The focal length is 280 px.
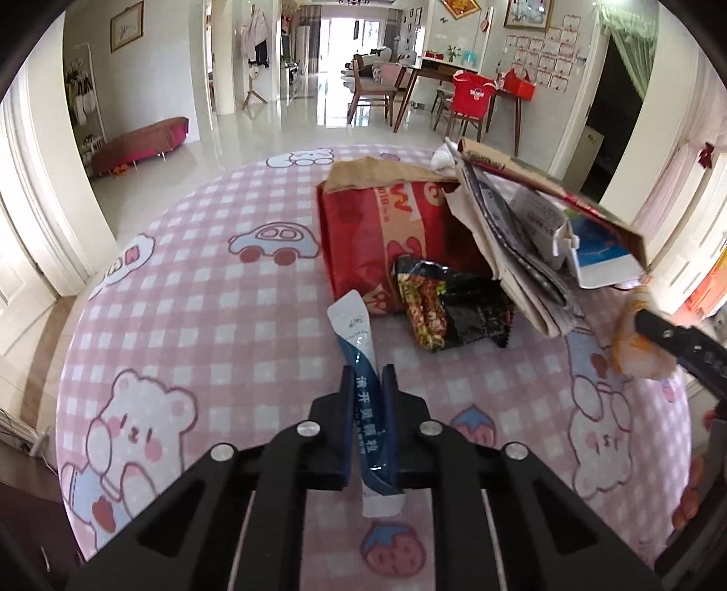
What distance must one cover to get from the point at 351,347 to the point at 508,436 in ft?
0.330

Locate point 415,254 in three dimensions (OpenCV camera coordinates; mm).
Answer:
(28, -29, 157)

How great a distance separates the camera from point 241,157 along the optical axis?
71.48 inches

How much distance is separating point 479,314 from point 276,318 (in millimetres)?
120

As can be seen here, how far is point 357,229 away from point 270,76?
4.370 m

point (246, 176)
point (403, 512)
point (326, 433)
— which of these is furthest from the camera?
point (246, 176)

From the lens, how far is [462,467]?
62mm

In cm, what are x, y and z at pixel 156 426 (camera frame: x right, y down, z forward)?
(-11.6, 6.7, 11.1)

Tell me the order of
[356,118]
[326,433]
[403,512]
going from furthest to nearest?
[356,118], [403,512], [326,433]

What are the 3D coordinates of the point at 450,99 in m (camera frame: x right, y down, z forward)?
(0.800, -1.964, 2.059)

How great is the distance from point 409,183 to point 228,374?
0.497ft

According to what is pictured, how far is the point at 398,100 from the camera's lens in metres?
2.374

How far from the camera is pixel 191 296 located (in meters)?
0.164

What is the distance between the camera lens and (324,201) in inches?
5.98

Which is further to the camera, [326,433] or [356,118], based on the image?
[356,118]

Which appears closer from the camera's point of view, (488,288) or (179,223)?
(488,288)

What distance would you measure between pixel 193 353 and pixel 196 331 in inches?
0.60

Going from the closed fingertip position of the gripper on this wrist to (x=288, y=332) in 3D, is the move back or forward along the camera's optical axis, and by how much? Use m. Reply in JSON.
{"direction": "forward", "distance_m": 0.026}

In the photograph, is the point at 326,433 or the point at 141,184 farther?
the point at 141,184

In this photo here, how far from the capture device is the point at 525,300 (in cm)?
12.7

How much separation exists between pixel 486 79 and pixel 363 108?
5.291 feet

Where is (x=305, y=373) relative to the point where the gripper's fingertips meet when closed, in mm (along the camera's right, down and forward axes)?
(-32, 1, 12)

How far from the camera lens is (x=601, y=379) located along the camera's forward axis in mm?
152

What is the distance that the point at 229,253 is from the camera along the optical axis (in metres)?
0.189

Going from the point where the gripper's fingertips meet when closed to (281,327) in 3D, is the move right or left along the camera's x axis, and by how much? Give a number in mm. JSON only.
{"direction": "left", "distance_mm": 49}

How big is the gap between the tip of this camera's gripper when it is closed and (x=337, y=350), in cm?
2.9

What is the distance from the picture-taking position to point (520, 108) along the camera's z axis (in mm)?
2105
